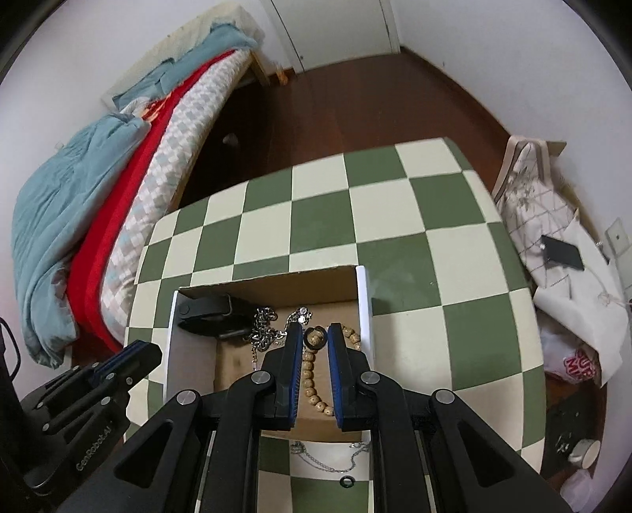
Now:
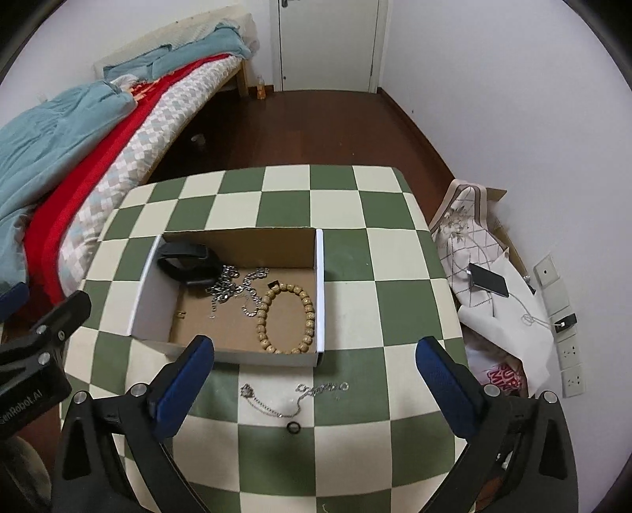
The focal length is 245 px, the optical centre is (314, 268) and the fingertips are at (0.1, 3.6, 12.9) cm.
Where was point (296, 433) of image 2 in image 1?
[350, 487]
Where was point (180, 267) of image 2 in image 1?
[209, 319]
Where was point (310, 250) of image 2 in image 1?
[352, 288]
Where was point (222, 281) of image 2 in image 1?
[259, 327]
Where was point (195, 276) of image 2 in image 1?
[227, 327]
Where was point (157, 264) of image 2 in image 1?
[179, 328]
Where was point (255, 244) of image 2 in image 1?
[288, 287]
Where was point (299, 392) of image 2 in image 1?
[353, 449]
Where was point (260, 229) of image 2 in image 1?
[289, 275]
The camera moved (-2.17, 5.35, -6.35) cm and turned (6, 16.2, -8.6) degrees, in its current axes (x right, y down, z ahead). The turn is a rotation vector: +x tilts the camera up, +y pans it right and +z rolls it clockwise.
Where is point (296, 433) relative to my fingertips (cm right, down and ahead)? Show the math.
Same point in image 1: (350, 487)
Lens distortion: too large to triangulate
Depth: about 19.2 cm
Right of the camera: about -1.6 cm
Down from the camera: about 15.6 cm
Offset = (right, down, depth) - fingertips = (-1.6, 15.6, 19.2) - (0.1, 3.6, 12.9) = (-1.7, 12.0, 6.3) cm
Between the fingers? no
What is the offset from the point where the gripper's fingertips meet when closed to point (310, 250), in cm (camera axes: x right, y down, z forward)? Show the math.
Same point in image 1: (352, 288)
Lens distortion: small
Without the rotation = (352, 288) rotated by (-6, -16.2, 8.6) degrees = (277, 314)
Parallax in y = 314 - 250 = 64 px
Pixels from centre = 314 - 268 = 46 px
Depth = (focal length * move down - pixels from centre * move ahead) / parallax = (245 * 5.35 - 46 * (-6.35)) / 64 = (1310.75 - (-292.1)) / 64 = 1602.85 / 64 = 25.0 cm
Right of the camera = (x - centre x) * depth / focal length = (310 - 314) * 25.0 / 245 = -0.4 cm
Down from the camera = (y - centre y) * depth / focal length = (250 - 268) * 25.0 / 245 = -1.8 cm
Offset = (right, down, depth) - fingertips = (-0.4, -1.8, 25.0) - (0.1, 3.6, 12.9) = (-0.5, -5.4, 12.1) cm
Between the fingers? no
